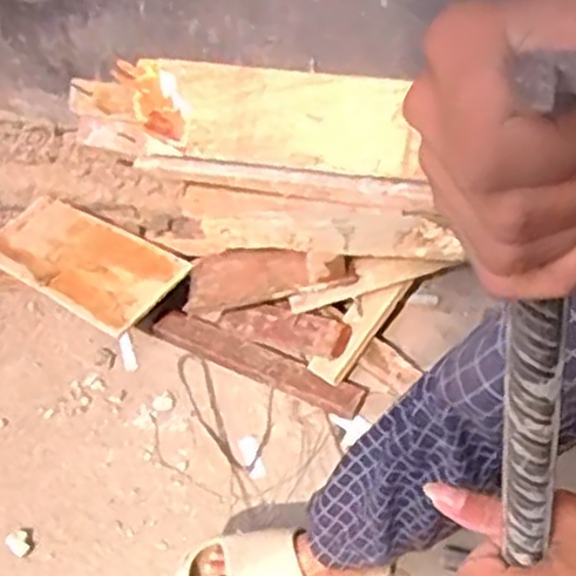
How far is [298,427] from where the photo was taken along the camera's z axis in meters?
1.37

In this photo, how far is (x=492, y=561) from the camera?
0.46 meters

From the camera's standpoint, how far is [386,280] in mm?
1357

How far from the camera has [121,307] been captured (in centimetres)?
143.6

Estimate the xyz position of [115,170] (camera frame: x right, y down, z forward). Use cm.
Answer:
(-34.4, -22.9, 172.6)

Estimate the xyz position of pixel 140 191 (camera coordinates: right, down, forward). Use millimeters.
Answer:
(-291, -185, 1700)

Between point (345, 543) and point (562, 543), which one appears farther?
point (345, 543)

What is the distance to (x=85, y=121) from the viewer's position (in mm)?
1500

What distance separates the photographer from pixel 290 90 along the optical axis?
1.36 metres

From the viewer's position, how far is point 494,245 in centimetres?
28.2

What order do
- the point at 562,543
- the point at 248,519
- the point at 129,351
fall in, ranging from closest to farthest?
1. the point at 562,543
2. the point at 248,519
3. the point at 129,351

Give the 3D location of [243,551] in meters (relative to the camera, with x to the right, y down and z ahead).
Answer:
(-0.058, 0.344, 1.078)

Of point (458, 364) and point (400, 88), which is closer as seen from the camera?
point (458, 364)

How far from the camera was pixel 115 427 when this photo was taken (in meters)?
1.40

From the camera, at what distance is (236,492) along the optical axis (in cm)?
130.7

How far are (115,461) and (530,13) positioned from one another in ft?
3.90

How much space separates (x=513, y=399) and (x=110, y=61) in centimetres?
124.0

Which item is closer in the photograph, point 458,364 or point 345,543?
point 458,364

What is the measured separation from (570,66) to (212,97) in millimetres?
1165

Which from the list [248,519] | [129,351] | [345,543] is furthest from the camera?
[129,351]

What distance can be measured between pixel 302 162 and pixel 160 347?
41.5cm

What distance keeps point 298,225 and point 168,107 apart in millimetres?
281

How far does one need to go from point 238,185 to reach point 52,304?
44.9cm
